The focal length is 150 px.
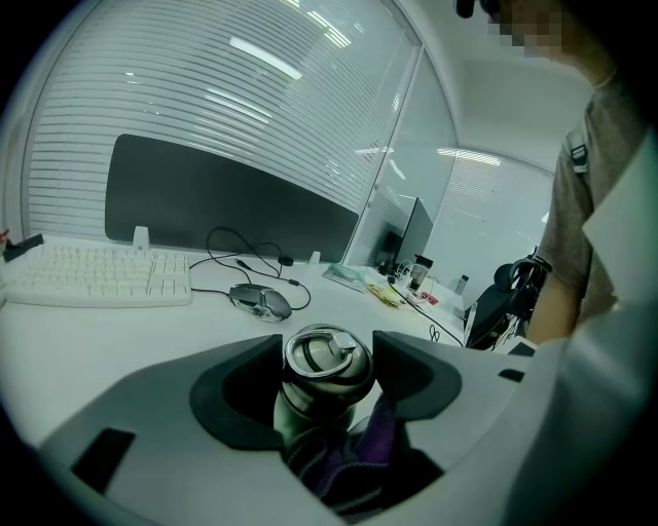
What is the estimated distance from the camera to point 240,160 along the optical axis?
0.35 metres

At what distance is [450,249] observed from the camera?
1421 millimetres

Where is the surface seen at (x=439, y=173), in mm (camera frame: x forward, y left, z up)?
(1165, -1054, 839)

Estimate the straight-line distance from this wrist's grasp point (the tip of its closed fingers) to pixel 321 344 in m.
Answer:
0.02

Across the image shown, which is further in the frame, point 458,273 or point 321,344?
point 458,273

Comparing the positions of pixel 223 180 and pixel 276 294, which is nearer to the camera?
pixel 276 294

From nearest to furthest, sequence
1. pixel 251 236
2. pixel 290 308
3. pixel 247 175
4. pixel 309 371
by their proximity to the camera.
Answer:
pixel 309 371, pixel 290 308, pixel 247 175, pixel 251 236

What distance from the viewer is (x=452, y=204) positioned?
1.41 metres

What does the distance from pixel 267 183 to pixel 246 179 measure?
0.193 feet

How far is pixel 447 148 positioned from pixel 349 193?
4.831 ft

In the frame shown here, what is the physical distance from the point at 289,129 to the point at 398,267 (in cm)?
85.1

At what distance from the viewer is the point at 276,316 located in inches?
9.89

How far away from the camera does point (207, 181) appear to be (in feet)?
0.93

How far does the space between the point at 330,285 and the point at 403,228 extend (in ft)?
2.88

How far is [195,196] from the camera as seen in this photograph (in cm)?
28.4

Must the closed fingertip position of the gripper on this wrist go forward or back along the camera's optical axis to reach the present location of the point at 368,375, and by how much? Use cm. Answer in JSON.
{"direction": "back", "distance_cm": 1.9}

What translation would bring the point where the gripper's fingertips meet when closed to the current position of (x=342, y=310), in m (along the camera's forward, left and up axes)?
(0.272, -0.029, -0.073)

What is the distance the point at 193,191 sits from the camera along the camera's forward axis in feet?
0.90

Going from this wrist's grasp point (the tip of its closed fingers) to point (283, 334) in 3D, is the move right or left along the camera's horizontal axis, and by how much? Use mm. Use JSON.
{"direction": "left", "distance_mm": 84}

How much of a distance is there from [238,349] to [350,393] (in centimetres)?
7.3

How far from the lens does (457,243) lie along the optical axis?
1.38m

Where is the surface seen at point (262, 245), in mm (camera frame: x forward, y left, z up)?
(455, 202, 51)

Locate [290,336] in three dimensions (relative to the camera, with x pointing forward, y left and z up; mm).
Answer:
(244, 64, -128)

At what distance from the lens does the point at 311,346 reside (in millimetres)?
98

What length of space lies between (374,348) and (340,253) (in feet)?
1.99

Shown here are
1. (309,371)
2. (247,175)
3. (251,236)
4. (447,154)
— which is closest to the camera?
(309,371)

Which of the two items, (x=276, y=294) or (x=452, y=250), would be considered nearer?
(x=276, y=294)
